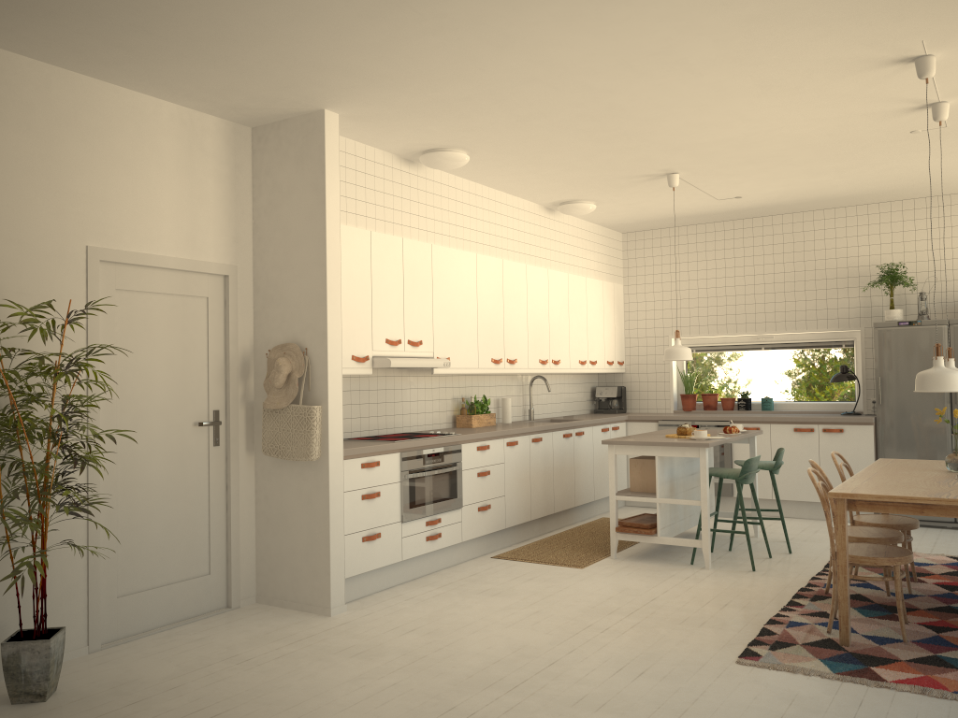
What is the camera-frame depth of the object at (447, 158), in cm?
577.8
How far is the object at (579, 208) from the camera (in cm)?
751.9
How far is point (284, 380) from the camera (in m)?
4.770
